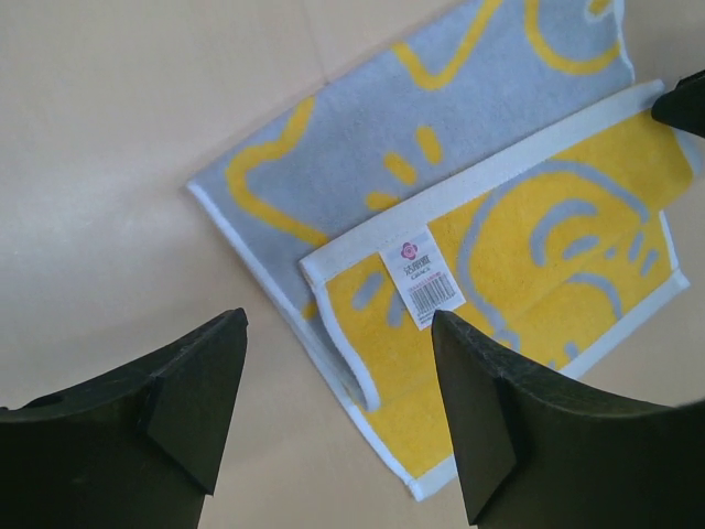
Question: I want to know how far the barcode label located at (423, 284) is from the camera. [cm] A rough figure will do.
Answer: 23 cm

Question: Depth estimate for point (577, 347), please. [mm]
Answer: 277 mm

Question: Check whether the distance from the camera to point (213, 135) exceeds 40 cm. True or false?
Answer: False

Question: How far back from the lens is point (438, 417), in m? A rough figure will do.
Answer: 0.26 m

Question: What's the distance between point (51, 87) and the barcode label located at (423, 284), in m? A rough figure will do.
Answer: 0.19 m

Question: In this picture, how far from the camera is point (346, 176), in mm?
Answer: 214 mm

